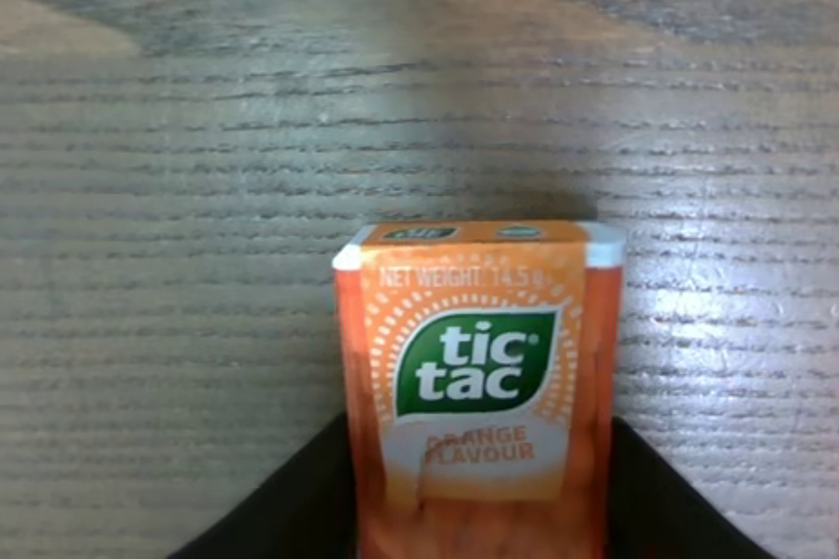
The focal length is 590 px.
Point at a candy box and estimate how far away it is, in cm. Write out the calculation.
Position in the image: (478, 302)
Endpoints: (345, 390), (611, 390)
Size in pixels = 611 − 345 = 266 px
Real size ≈ 3.5 cm
Depth = focal length × real size ÷ size in pixels = 590 × 3.5 ÷ 266 = 7.8 cm
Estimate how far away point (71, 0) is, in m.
0.080
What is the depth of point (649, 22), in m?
0.079
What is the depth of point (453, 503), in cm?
7.9
